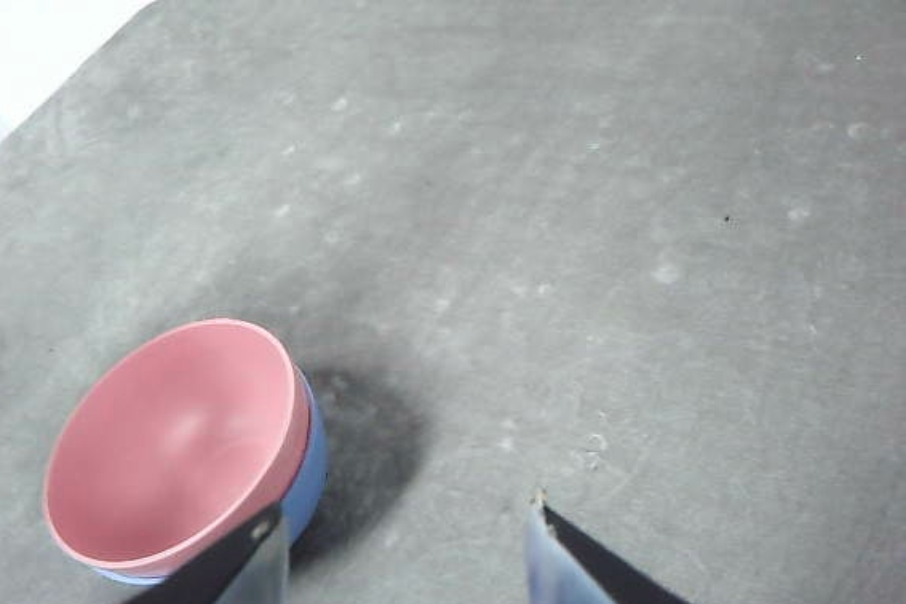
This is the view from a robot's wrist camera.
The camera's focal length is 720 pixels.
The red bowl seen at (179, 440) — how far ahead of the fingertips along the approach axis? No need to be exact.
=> 29 cm.
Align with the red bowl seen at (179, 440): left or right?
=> Left.
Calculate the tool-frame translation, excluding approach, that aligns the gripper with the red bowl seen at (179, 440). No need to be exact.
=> Left: 14 cm and down: 12 cm.
